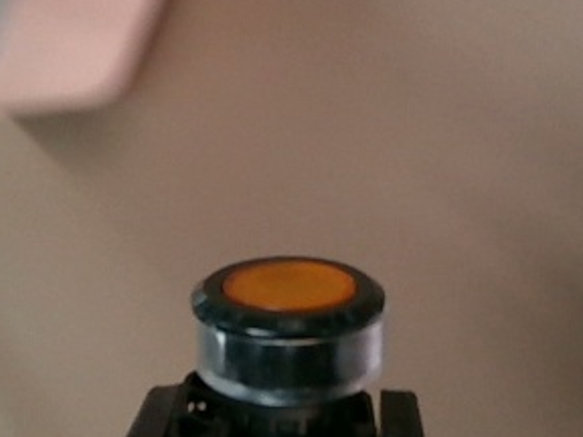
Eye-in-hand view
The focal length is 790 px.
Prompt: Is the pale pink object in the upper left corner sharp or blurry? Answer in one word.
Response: Blurry

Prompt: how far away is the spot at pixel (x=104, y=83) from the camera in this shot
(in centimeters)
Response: That's 51.7 centimetres.

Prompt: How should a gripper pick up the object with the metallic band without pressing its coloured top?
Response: Grip the metal band from the sides.

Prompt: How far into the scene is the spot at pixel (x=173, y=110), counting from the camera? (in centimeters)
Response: Roughly 51.8 centimetres from the viewpoint.

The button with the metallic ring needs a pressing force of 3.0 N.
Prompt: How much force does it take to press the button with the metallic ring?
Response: It takes 3.0 N to press it.

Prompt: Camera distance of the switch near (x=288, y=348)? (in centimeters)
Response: Somewhere near 13.1 centimetres.

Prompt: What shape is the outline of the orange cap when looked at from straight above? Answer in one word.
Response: Circle

